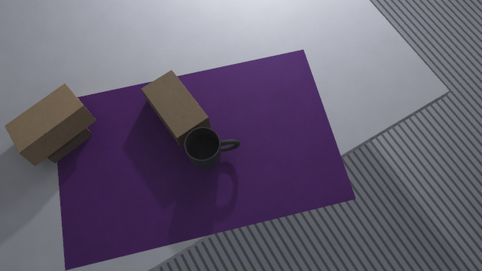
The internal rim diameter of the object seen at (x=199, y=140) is 6.6 centimeters.
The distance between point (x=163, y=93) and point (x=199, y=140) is 12.2 centimeters.
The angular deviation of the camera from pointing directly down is 21 degrees.
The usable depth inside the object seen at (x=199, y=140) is 5.7 centimeters.
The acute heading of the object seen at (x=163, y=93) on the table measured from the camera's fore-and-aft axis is 35 degrees.
